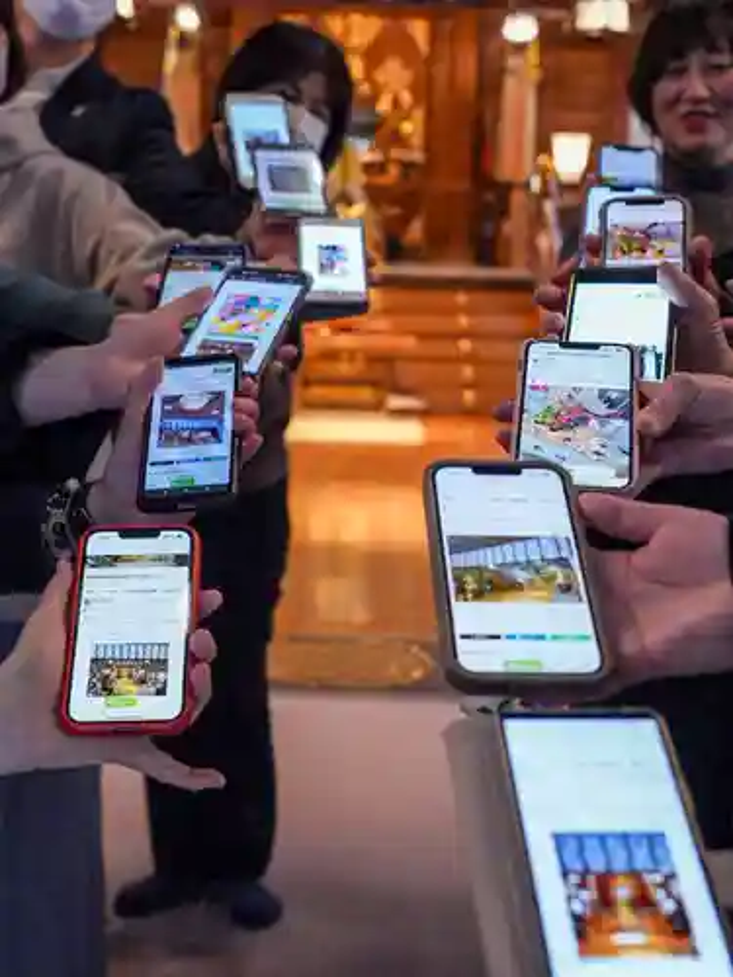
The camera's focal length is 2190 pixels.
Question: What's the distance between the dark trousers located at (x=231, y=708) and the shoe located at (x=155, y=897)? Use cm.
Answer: 36.8

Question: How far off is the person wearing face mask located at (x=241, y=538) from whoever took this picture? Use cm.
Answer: 373.9

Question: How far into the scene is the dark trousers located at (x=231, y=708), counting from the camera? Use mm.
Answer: 3859

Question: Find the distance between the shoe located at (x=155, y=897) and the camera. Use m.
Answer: 3.890

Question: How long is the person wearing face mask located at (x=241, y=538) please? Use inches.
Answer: 62.8

